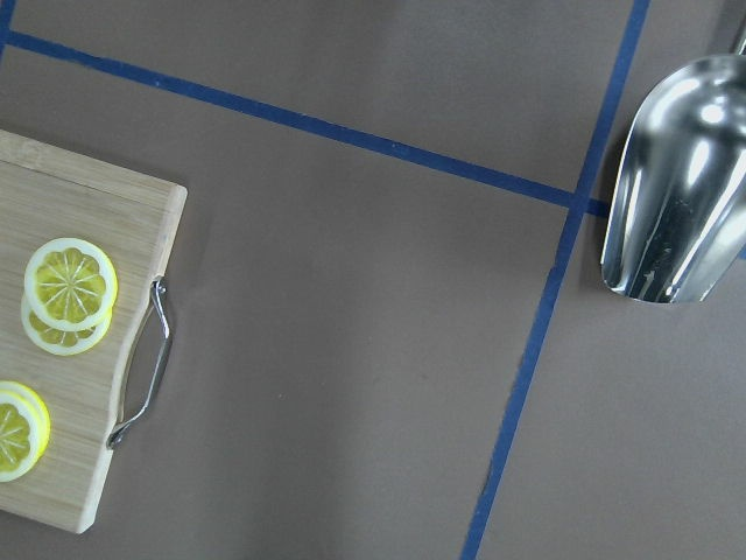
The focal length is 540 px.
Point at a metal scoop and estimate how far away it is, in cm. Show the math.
Position in the image: (677, 221)
Edge pixels: (673, 72), (673, 301)
Span in the image = 301 − 72 = 229 px
Actual span ≈ 14.1 cm
Distance = focal length × actual span ÷ span in the image = 540 × 14.1 ÷ 229 = 33.2 cm
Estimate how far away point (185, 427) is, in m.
0.369
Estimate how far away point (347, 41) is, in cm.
35.5
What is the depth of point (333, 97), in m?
0.357
